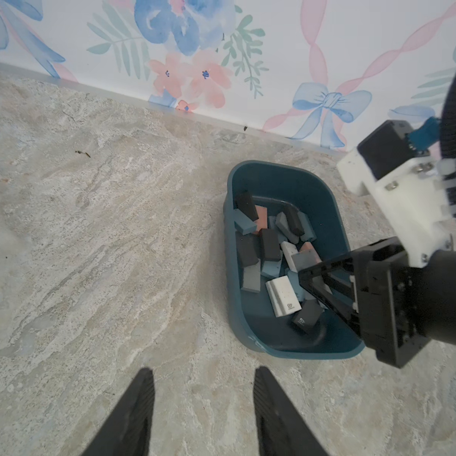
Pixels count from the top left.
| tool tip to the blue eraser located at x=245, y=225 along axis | 260 mm |
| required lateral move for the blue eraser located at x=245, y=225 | right |
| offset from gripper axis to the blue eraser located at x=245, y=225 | 55 mm right and 66 mm down |
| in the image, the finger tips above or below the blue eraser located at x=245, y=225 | below |
